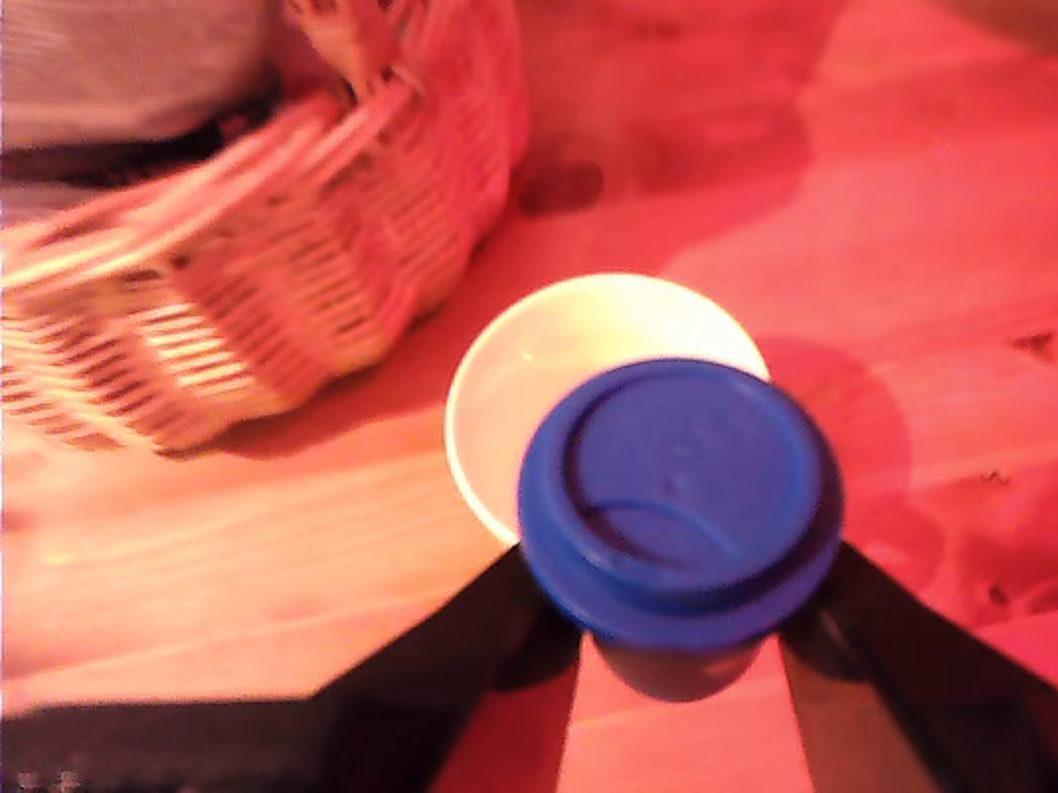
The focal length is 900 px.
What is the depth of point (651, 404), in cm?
10.0
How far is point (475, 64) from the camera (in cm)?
27.0
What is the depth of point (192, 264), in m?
0.22
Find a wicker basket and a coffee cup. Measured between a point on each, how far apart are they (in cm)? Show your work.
Wicker basket: at (299, 240), depth: about 23.3 cm
Coffee cup: at (530, 384), depth: about 25.5 cm
Difference in the image plane: about 6.9 cm
Depth difference = 25.5 - 23.3 = 2.2 cm
Straight-line distance = sqrt(difference in the image plane^2 + depth difference^2) = sqrt(6.9^2 + 2.2^2) = 7.2 cm
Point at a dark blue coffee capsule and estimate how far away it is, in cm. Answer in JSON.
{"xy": [683, 499], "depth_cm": 9.1}
